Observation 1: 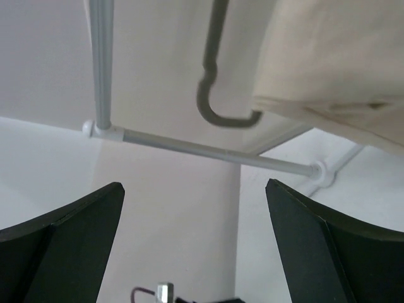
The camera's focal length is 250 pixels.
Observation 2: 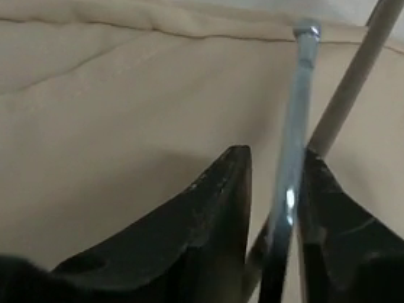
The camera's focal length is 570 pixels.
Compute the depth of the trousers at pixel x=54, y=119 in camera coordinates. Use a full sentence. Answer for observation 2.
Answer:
The camera depth at the trousers at pixel x=54, y=119 is 22.3 cm.
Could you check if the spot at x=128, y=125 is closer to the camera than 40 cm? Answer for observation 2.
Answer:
yes
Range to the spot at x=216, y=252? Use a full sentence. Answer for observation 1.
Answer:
The spot at x=216, y=252 appears at a camera distance of 96.8 cm.
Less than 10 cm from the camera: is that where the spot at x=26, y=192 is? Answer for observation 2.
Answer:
no
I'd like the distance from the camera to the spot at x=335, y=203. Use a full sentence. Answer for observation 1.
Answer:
From where the picture was taken, the spot at x=335, y=203 is about 52.0 cm away.
